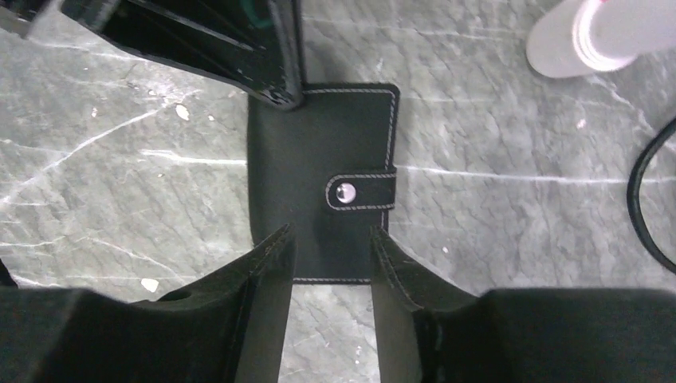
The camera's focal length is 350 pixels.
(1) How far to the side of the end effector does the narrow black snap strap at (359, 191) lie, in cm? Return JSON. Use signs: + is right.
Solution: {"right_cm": 1.3}
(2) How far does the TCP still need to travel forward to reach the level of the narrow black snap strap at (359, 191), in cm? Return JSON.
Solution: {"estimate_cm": 2.8}
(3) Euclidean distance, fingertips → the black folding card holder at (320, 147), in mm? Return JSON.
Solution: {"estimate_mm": 45}
